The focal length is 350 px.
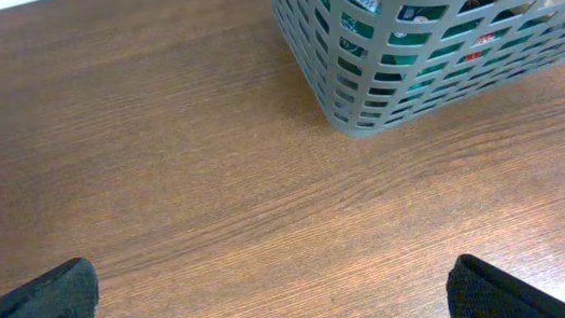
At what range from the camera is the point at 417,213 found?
0.357 meters

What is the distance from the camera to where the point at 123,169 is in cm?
38.1

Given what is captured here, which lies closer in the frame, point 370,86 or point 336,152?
point 370,86

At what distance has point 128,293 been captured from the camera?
0.331 m

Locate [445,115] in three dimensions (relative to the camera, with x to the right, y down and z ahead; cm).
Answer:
(18.6, -5.0, 40.0)

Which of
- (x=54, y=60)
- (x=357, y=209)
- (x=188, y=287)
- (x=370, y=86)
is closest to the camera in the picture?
(x=370, y=86)

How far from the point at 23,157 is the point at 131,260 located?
182 mm

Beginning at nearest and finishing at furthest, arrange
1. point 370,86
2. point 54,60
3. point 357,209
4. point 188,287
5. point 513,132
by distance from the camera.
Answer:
point 370,86
point 188,287
point 357,209
point 513,132
point 54,60

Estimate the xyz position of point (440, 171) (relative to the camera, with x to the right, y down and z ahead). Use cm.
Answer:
(16.9, 1.4, 37.4)

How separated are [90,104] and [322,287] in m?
0.337

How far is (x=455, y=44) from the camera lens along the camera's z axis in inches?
9.05

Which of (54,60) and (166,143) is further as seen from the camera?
(54,60)

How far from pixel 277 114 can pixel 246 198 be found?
0.344ft

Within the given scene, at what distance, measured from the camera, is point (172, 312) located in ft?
1.064

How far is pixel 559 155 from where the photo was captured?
0.379 meters

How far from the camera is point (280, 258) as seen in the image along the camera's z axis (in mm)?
342

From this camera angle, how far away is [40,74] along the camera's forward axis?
43.3cm

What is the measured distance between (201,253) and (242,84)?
20.1 centimetres

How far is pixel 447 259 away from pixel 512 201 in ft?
0.320

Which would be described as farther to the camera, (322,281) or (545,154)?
(545,154)

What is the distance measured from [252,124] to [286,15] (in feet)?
0.405

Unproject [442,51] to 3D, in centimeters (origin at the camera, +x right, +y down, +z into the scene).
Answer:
(10.8, -7.2, 23.3)

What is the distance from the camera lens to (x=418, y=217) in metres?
0.356
